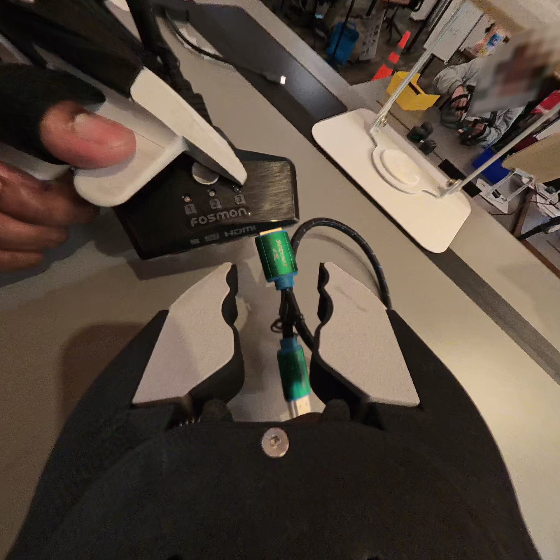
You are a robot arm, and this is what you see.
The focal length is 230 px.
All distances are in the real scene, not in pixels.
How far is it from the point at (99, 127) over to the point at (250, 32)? 41.6cm
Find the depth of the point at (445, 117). 162.3cm
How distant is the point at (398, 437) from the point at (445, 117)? 224.5cm
